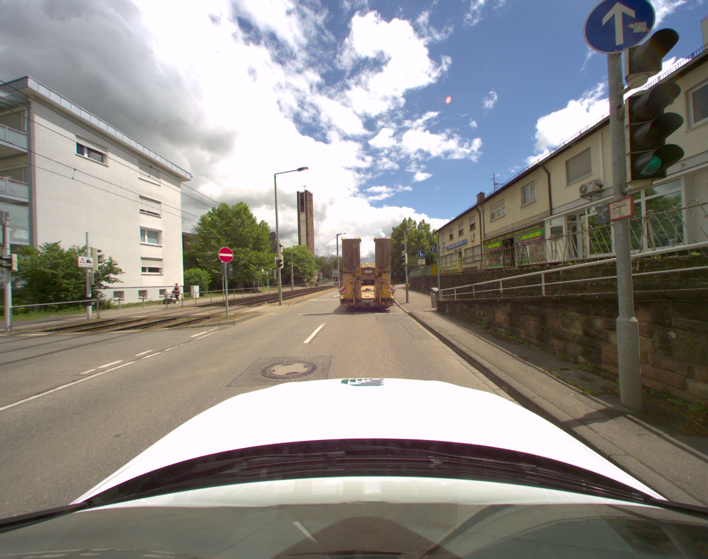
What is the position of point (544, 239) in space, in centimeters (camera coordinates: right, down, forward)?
(1104, -224, 1575)

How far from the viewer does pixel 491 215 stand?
2258 centimetres

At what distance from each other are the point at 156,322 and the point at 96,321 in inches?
145

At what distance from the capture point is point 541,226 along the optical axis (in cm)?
1608

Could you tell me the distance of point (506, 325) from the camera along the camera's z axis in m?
6.01

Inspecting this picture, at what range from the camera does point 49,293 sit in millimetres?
15027

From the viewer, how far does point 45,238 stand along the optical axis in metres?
16.7

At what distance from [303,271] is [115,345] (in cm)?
6417

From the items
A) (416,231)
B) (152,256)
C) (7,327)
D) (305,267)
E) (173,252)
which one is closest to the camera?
(7,327)

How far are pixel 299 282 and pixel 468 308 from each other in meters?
66.0

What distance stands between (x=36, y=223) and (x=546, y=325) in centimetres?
2642

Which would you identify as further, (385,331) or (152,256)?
(152,256)

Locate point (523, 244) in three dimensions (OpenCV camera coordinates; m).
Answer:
(5.93, -1.20, 9.55)

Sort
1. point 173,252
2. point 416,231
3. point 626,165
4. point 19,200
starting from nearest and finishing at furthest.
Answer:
point 626,165
point 19,200
point 173,252
point 416,231

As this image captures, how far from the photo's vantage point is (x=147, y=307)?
59.6ft

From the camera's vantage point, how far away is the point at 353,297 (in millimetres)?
12082

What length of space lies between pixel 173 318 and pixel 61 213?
1398cm

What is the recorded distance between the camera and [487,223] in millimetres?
23274

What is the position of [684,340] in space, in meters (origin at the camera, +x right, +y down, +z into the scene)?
(3.31, 0.63, 2.69)

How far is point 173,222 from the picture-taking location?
25748 mm

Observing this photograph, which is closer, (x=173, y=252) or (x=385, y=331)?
(x=385, y=331)

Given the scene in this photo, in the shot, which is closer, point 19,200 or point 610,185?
point 610,185

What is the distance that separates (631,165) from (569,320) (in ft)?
8.01
